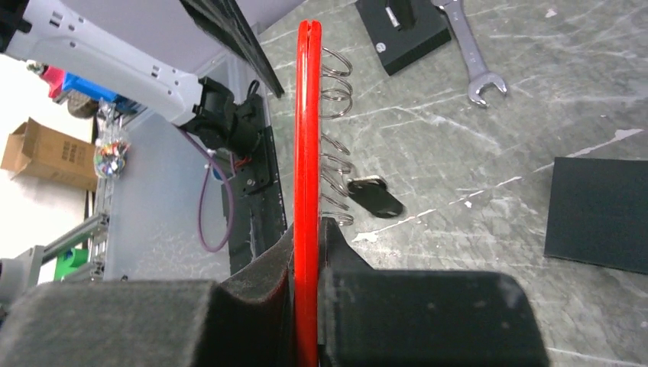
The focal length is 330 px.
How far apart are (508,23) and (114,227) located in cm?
87.1

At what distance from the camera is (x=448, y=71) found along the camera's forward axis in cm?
45.3

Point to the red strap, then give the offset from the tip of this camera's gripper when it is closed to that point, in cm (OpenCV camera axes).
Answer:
(307,129), offset (0.0, -3.3, -5.9)

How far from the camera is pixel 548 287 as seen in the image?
323mm

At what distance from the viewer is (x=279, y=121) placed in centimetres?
59.5

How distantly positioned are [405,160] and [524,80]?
0.17 m

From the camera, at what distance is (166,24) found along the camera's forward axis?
679mm

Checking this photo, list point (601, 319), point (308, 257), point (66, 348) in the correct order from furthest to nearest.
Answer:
point (601, 319) → point (308, 257) → point (66, 348)

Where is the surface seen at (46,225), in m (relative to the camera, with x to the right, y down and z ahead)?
(-1.978, 0.302, 2.292)

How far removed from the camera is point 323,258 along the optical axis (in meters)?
0.09

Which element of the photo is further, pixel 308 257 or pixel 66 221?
pixel 66 221

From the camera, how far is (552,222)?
1.039 feet

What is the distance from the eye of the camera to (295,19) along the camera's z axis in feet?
2.18

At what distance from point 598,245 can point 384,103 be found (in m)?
0.31

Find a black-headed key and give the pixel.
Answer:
[374,197]

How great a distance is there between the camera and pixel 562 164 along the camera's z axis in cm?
32.7

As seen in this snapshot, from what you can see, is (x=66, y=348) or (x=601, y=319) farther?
(x=601, y=319)

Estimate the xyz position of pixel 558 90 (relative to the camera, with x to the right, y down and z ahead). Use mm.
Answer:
(261, -104, 373)

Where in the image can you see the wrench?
(470,53)

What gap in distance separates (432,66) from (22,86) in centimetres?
315.8
